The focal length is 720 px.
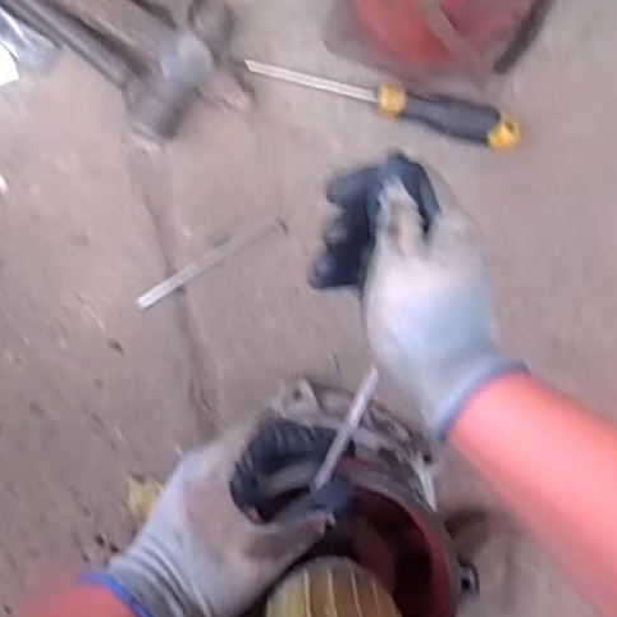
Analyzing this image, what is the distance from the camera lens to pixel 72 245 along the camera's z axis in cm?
62.4

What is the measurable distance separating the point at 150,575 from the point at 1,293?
0.331 metres

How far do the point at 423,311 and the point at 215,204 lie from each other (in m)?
0.281

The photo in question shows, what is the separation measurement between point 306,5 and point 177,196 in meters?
0.191

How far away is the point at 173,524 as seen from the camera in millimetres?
432

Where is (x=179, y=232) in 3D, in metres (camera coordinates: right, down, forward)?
(-0.111, -0.066, 0.622)

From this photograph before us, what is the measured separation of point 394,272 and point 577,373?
0.304m

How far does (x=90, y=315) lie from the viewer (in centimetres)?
63.1

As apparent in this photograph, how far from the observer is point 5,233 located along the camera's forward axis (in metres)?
0.630

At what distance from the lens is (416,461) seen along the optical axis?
1.994 feet

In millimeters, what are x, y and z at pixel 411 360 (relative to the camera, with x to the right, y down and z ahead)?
(56, 28, 395)

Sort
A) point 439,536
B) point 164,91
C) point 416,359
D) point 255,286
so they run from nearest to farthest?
point 416,359, point 439,536, point 164,91, point 255,286

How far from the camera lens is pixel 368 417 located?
59.1 cm

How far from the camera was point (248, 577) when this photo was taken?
0.411 metres

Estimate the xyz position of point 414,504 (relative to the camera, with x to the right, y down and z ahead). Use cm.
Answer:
(6.6, 12.3, 45.6)

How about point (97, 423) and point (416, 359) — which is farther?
point (97, 423)

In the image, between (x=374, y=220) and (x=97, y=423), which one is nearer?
(x=374, y=220)

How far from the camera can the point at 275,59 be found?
599 millimetres

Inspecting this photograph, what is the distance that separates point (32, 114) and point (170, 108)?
0.134 m

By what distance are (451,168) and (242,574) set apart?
1.243 feet

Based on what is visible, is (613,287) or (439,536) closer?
(439,536)

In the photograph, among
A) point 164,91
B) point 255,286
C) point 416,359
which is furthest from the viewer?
point 255,286

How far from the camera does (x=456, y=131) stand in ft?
1.906
